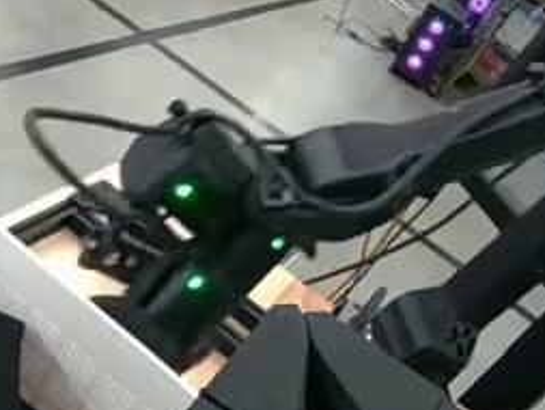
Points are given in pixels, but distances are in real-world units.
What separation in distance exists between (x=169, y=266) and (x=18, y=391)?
0.15 meters

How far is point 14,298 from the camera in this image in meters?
0.39

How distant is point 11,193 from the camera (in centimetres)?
197.9

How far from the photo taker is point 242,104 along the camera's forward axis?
3075mm

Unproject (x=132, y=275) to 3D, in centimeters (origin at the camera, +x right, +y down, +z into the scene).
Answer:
(-14.3, 7.1, 70.1)

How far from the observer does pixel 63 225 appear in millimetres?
708

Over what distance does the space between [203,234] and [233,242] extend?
2.2 centimetres

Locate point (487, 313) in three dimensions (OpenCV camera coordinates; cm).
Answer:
(18.2, 9.3, 60.1)

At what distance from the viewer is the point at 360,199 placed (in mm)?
477

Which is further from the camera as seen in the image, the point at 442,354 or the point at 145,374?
the point at 442,354

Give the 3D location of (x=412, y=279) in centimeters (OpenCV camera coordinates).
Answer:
(51.0, 27.4, 259.0)

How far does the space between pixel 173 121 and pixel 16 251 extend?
0.458 feet

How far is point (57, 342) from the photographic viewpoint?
38.7 cm

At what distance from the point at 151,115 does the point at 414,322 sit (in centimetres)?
217.7

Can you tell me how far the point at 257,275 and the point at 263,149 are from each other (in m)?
0.09

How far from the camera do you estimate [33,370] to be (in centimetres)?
39.9

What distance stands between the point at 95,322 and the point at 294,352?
305 millimetres

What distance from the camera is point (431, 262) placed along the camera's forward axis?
107.79 inches

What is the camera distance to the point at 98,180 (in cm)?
77.7
